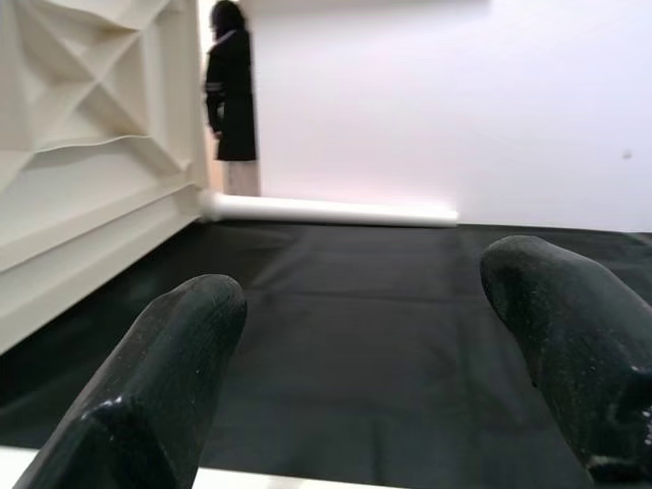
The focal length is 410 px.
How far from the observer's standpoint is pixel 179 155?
524 mm

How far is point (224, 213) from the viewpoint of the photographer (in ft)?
2.077

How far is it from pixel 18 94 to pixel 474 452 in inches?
13.49

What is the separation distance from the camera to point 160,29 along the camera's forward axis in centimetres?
45.6

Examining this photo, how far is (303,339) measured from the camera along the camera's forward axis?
32.4 centimetres

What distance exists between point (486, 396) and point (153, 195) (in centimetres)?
38.1

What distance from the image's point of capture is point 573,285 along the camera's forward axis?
0.235 ft

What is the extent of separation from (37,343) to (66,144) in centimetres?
14.3

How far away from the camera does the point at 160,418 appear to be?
0.062 metres

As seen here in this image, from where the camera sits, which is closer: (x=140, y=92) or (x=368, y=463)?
(x=368, y=463)

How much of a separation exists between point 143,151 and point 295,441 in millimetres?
338

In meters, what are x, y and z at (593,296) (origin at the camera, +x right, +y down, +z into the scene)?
(0.044, 0.009, 0.068)

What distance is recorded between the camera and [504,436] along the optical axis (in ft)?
0.767

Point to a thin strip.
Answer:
(305,481)

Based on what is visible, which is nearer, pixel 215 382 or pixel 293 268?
pixel 215 382

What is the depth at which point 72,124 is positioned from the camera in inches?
12.09

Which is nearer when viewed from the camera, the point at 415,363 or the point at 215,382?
the point at 215,382

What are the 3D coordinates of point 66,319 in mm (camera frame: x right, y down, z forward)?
(-203, 62, 322)
